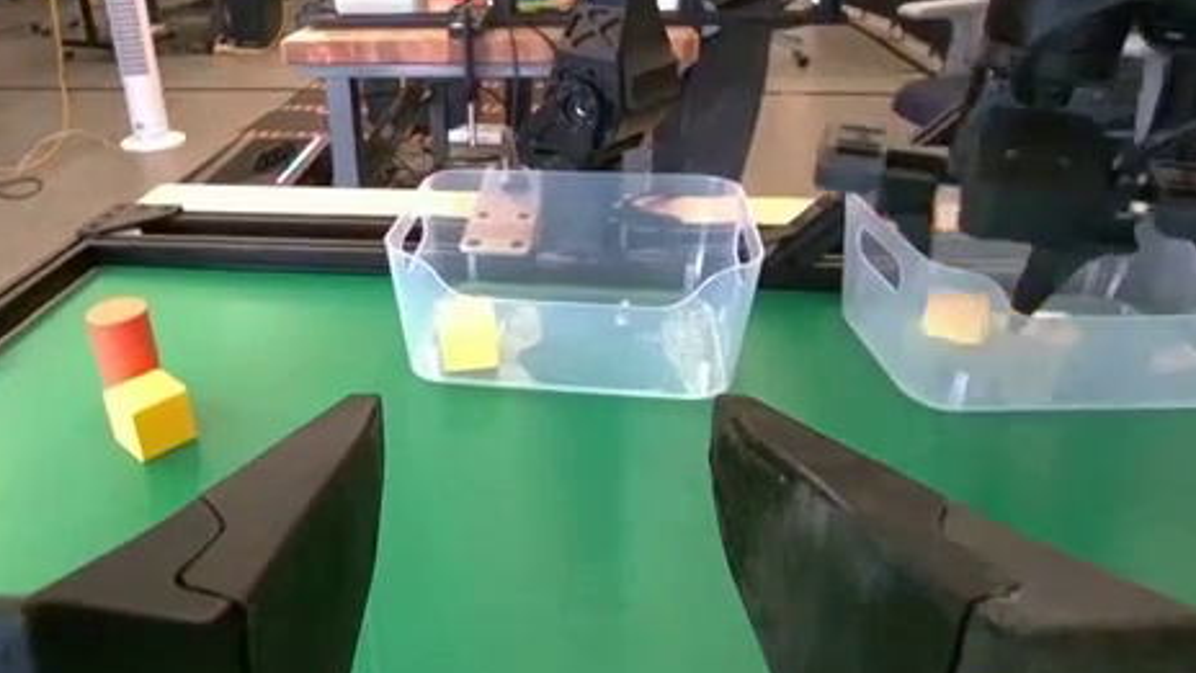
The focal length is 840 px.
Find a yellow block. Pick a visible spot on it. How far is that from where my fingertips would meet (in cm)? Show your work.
Where the fingertips would meet: at (557, 436), depth ~ 11.0 cm
Yellow block: at (150, 408), depth ~ 39.8 cm
Forward = object depth - fingertip depth = 39.8 - 11.0 = 28.8 cm
Right of the fingertips ~ -16.7 cm
Down from the fingertips ~ 3.7 cm
Distance = sqrt(forward**2 + right**2 + down**2) = sqrt(28.8**2 + (-16.7)**2 + 3.7**2) = 33.5 cm
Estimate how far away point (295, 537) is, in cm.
6.8
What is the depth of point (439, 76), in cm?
154.4
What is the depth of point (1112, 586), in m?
0.061
